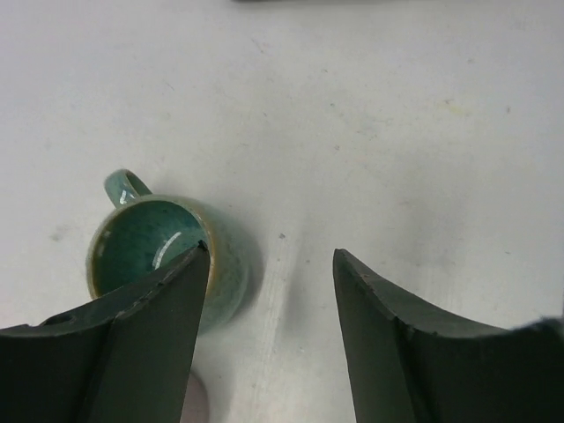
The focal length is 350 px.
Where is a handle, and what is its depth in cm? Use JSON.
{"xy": [124, 187], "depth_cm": 25.8}
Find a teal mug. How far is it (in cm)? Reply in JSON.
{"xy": [150, 228], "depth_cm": 27.1}
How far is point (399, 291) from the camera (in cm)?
9.5
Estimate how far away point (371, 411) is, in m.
0.087
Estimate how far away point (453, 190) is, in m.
0.287
